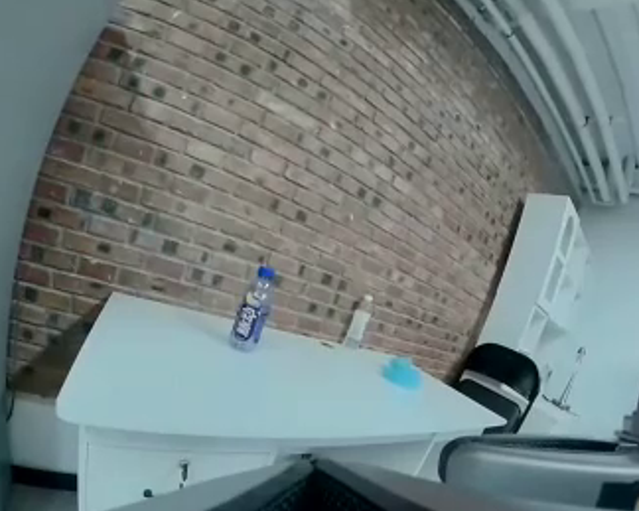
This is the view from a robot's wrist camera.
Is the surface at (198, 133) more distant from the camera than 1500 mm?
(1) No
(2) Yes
1
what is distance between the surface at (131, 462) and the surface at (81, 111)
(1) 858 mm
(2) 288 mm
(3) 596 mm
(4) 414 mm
1
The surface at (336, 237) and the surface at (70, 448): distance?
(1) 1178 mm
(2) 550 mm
1
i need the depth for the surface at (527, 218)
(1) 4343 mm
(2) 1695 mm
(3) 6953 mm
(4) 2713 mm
2
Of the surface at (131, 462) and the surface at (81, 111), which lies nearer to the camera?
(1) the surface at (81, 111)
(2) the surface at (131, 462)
2
